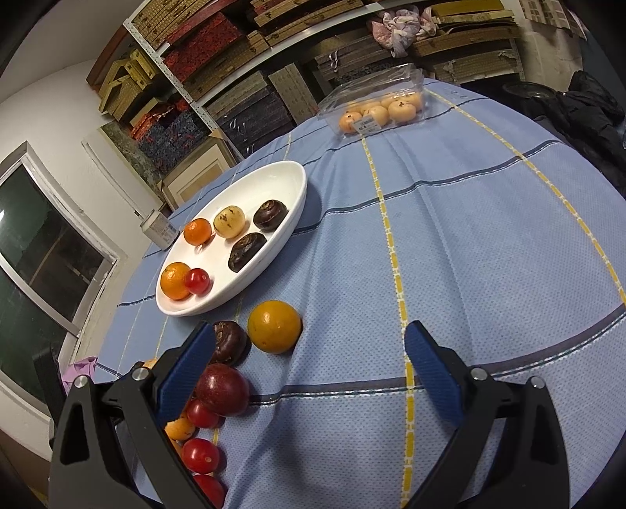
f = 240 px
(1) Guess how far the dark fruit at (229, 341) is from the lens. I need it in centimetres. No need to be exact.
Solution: ~18 centimetres
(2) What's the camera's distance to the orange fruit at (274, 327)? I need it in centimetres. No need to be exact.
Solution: ~15 centimetres
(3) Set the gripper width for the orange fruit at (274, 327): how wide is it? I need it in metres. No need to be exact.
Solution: ~0.04 metres
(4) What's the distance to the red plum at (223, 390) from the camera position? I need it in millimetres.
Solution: ~137 millimetres
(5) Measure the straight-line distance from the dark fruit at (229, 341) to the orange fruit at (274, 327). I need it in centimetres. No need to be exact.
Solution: ~6 centimetres
